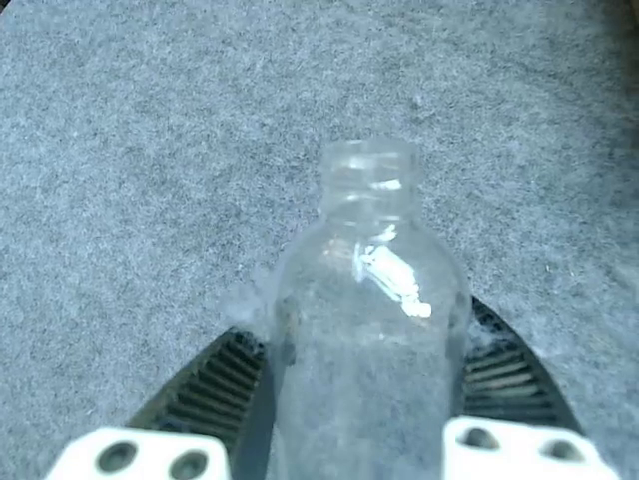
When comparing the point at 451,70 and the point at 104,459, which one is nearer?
the point at 104,459

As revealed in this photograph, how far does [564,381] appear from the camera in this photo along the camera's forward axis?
0.16 m

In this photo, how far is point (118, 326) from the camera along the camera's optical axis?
0.731 ft

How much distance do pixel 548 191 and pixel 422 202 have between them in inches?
1.95

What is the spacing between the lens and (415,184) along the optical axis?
0.20m

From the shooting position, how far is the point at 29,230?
0.26 m

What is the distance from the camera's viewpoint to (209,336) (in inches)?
8.16

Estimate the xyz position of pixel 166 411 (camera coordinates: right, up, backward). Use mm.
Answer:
(-29, -33, -87)

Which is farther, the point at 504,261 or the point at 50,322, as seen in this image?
the point at 50,322

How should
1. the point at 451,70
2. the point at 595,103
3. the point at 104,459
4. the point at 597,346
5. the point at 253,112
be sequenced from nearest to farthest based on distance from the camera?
the point at 104,459 < the point at 597,346 < the point at 595,103 < the point at 451,70 < the point at 253,112

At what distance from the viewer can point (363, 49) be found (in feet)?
0.74

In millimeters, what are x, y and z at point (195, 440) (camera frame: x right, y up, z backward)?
(-21, -34, -76)

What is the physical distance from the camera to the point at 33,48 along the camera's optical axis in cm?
29.7

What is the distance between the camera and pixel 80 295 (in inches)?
9.21

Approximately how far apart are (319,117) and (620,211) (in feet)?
0.44

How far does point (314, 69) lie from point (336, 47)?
1.6 centimetres

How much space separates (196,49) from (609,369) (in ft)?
0.82

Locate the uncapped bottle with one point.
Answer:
[364, 269]
